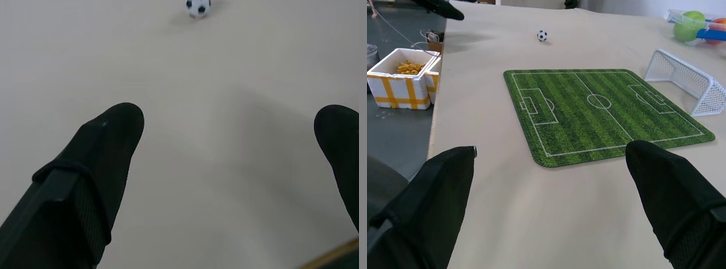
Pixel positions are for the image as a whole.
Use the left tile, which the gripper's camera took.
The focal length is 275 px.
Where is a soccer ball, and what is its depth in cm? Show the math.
Position in the image: (197, 4)
Opposite edges: (185, 4), (210, 4)
Span in the image = 210 − 185 = 25 px
Real span ≈ 2.4 cm
Distance = focal length × real span ÷ span in the image = 275 × 2.4 ÷ 25 = 26.4 cm
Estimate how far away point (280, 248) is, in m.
0.096
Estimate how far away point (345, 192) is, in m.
0.081
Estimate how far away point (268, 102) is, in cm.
16.1
